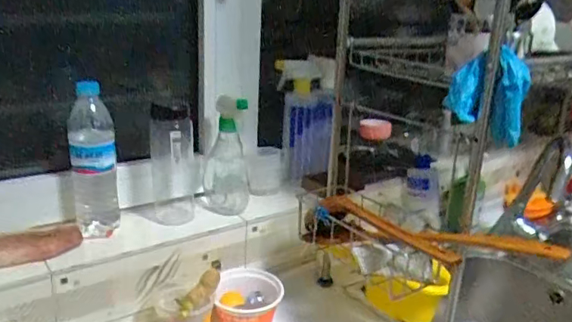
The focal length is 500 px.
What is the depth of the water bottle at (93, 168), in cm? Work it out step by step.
Edge pixels: (87, 79), (97, 238)
True size ≈ 23.7 cm
Size in pixels = √((97 − 87)² + (238 − 79)²) = 159 px
Depth = focal length × true size / size in pixels = 500 × 23.7 / 159 = 74.5 cm
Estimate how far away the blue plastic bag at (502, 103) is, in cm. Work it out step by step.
Edge pixels: (505, 44), (505, 146)
True size ≈ 12.3 cm
Size in pixels = 146 − 44 = 102 px
Depth = focal length × true size / size in pixels = 500 × 12.3 / 102 = 60.3 cm
